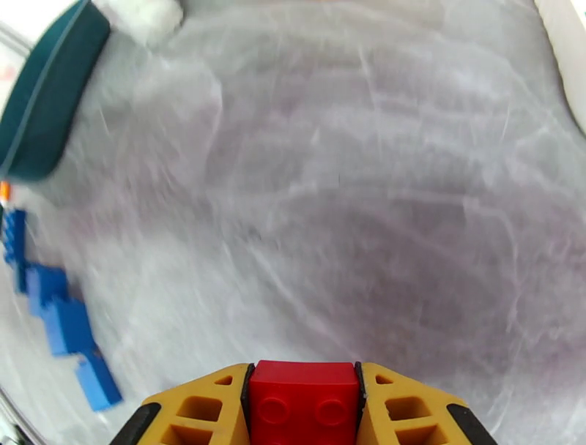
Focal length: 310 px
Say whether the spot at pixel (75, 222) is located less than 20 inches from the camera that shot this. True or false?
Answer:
True.
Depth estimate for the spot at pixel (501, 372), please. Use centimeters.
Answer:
~11.5 centimeters.
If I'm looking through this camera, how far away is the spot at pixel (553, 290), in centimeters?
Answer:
~11.4 centimeters.
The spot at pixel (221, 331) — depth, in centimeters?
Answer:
~15.7 centimeters.
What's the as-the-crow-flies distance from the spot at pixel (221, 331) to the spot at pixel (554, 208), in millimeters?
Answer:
~196 millimeters.
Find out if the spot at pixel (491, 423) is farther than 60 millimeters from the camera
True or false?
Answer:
True.
